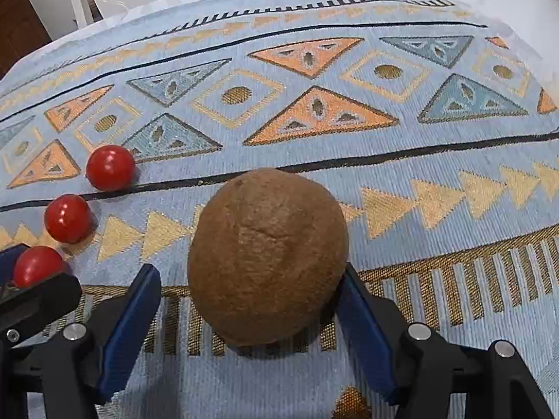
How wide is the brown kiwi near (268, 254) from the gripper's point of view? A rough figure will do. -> 0.05 metres.
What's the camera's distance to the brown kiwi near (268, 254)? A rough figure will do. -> 0.09 metres.
